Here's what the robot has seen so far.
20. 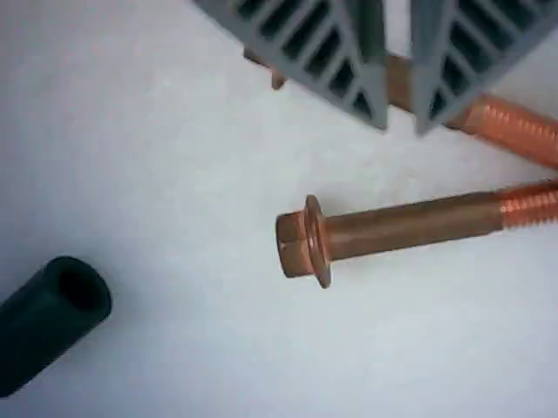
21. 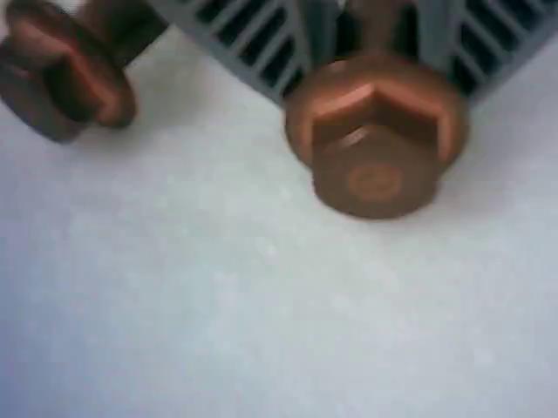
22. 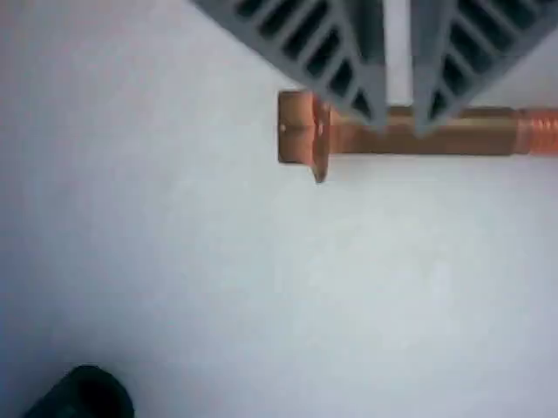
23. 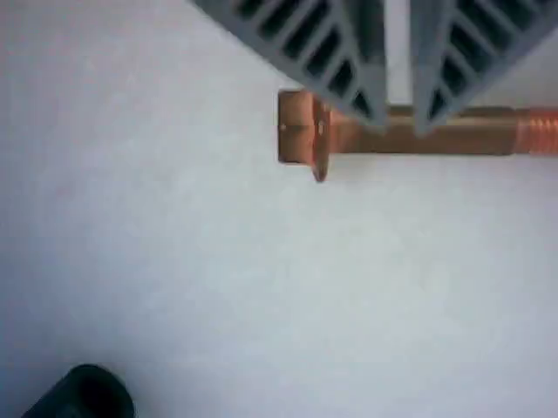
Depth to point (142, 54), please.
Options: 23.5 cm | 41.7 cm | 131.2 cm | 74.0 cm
23.5 cm
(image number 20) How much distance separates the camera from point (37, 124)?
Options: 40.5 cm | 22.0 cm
22.0 cm
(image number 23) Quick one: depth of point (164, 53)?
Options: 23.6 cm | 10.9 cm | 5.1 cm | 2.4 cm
23.6 cm
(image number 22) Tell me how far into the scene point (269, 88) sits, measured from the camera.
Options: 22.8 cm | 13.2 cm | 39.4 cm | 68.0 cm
22.8 cm
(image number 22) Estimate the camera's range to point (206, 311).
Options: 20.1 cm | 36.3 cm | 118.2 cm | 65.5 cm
20.1 cm
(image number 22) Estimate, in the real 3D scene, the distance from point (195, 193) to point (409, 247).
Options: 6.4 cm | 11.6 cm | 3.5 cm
11.6 cm
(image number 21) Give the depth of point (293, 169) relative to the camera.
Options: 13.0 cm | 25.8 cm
13.0 cm
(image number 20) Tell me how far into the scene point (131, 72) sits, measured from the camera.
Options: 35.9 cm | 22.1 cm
22.1 cm
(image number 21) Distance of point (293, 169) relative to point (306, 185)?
0.8 cm
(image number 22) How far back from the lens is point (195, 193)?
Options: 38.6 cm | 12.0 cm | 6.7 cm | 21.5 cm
21.5 cm
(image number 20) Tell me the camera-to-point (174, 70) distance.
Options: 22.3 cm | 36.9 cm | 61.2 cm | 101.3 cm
22.3 cm
